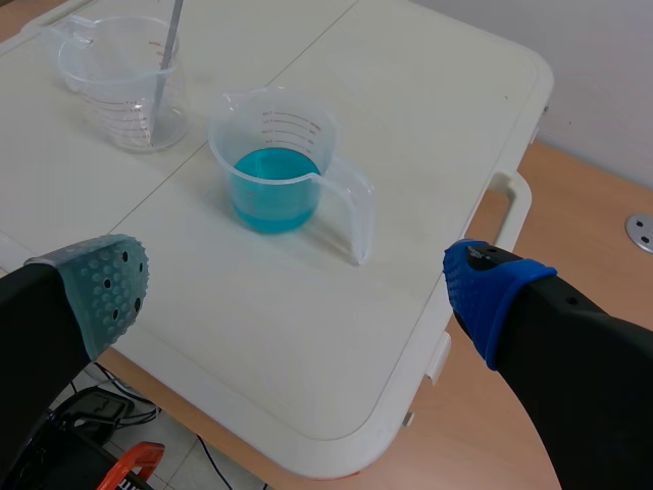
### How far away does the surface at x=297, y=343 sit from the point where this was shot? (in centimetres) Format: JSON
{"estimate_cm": 31}

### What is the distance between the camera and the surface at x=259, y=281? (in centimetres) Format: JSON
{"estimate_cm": 33}

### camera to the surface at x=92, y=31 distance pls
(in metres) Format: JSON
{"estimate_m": 0.34}

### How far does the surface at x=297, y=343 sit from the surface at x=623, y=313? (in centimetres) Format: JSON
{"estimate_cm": 56}

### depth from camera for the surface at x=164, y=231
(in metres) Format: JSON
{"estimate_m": 0.34}

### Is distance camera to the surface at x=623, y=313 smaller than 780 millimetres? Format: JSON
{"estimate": true}

